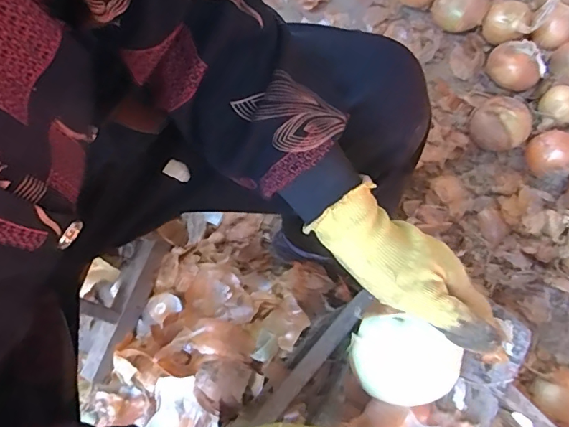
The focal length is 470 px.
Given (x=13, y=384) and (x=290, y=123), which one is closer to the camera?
(x=290, y=123)

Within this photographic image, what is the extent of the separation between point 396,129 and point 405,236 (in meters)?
0.081

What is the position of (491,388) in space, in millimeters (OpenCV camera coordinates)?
(175, 148, 404)

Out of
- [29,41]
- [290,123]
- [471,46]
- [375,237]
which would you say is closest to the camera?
[29,41]

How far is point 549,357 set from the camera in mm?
692

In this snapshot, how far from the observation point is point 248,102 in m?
0.281

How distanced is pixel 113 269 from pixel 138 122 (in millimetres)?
387

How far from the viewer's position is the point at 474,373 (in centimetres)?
40.5

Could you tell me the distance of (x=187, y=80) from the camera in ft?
0.900

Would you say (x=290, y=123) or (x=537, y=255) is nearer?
(x=290, y=123)

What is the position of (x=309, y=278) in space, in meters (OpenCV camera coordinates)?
(0.034, 0.088, 0.643)

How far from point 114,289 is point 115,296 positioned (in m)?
0.017

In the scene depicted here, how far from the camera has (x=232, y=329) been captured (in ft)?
2.085

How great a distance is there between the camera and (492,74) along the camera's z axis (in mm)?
778

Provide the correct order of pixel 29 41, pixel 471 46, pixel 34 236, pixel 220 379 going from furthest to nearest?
pixel 471 46
pixel 220 379
pixel 34 236
pixel 29 41

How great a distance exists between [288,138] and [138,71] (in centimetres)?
9.6

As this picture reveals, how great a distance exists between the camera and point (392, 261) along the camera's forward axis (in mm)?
306

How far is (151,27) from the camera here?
26.2cm

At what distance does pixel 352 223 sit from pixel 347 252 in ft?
0.069

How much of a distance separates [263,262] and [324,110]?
436mm

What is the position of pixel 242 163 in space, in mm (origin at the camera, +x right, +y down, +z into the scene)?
(-27, -33, 311)

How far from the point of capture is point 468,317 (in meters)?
0.305

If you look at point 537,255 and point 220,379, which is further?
point 537,255
